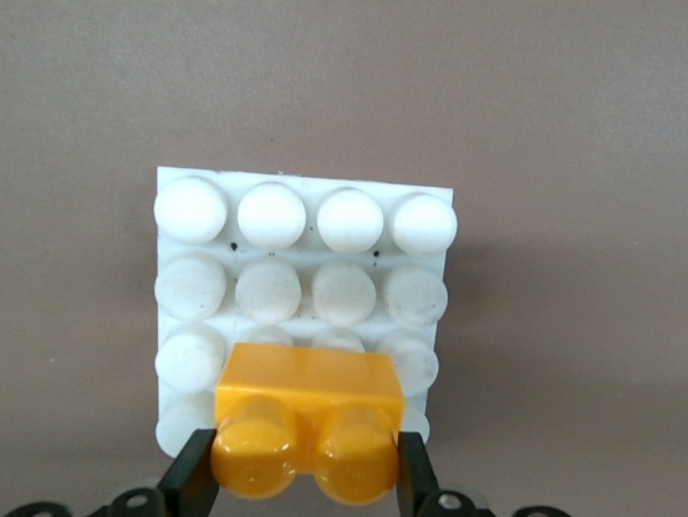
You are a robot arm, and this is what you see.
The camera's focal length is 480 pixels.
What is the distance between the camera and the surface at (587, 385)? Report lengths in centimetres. 26.0 cm from the camera.
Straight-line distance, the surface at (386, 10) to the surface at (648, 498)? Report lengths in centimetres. Best guess: 30.6 cm.
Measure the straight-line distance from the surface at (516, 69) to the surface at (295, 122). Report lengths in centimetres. Straight line: 10.2 cm.
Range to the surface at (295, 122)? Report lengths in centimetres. Its depth is about 21.0 cm.
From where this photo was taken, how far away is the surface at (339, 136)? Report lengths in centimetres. It's 21.4 cm away.
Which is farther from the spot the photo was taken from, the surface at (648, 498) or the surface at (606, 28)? The surface at (648, 498) is the farther one.
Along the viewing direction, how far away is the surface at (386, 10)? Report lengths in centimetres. I'd say 20.5 cm.
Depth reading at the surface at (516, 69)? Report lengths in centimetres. Looks like 21.8 cm.
